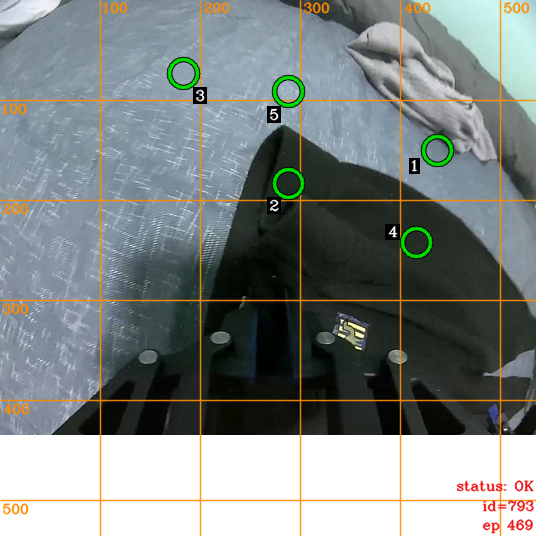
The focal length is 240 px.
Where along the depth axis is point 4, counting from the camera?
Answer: 18.6 cm
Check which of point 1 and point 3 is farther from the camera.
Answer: point 1
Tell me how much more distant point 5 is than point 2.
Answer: 7.0 cm
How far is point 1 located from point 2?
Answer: 33.5 cm
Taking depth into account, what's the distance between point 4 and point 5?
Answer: 19.8 cm
